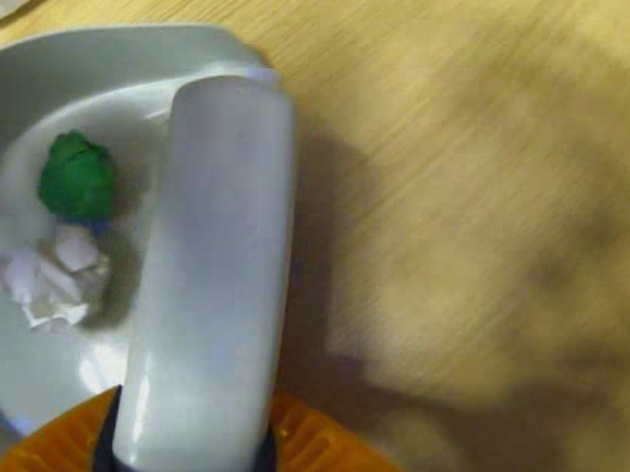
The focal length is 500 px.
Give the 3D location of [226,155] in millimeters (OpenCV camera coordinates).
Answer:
(-21, -22, 115)

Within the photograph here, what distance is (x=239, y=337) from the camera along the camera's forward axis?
110 mm

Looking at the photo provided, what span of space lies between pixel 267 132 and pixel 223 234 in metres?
0.03

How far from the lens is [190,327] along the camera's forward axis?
0.351 feet

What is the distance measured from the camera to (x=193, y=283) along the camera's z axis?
10.9cm

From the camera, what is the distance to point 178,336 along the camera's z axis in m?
0.11

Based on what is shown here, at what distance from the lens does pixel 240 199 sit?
114mm

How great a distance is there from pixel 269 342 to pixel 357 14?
15.7 centimetres

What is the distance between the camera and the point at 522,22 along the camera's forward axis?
7.18 inches

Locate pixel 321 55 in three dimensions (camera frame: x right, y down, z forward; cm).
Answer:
(0.6, -8.2, 18.7)

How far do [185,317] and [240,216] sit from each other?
3.0 cm

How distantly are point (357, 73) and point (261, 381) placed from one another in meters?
0.14

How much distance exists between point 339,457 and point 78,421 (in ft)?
0.22

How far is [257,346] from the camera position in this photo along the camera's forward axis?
0.11 meters

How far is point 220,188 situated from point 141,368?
52mm

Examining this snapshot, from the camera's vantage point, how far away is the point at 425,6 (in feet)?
0.61

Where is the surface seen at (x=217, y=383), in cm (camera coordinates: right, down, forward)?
(-2.0, 3.9, 10.7)

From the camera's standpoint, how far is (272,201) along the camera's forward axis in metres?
0.12
